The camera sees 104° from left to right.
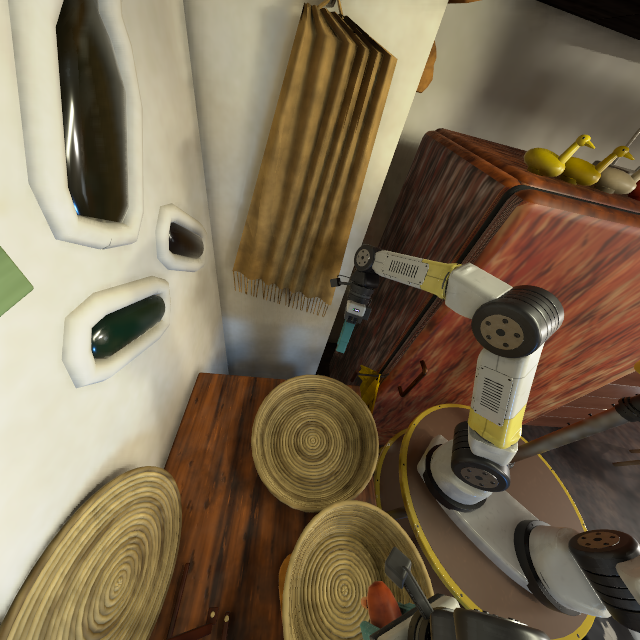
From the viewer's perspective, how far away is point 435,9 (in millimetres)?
466

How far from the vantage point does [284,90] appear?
0.506 meters

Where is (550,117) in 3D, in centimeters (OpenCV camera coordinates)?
(101.2, -88.9, 108.4)

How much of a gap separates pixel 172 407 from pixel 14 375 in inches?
17.57

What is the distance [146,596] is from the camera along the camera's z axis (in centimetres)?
43.3

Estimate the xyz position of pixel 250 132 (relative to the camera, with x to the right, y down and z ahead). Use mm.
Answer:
(-168, -453, 596)

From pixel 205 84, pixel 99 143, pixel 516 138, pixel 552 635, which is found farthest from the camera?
pixel 516 138

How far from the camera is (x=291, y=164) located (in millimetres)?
607

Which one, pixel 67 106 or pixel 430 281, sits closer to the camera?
pixel 67 106

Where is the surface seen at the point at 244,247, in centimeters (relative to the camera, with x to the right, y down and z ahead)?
(-23.7, -22.7, 77.4)

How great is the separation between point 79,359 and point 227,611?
559 mm

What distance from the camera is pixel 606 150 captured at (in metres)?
1.178

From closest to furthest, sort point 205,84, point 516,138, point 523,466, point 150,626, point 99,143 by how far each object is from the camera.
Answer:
point 99,143 → point 150,626 → point 205,84 → point 523,466 → point 516,138

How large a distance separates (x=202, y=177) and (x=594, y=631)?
207.9 centimetres

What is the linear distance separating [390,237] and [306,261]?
0.466 m

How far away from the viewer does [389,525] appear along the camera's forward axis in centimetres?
52.8

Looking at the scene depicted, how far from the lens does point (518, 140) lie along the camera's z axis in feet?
3.749

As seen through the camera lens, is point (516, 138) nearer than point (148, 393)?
No

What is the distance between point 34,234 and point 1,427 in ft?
0.616

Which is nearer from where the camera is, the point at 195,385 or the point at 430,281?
the point at 430,281

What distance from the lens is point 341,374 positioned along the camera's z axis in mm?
1569

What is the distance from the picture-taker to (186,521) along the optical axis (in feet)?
1.837

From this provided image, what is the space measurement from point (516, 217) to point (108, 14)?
2.253 feet
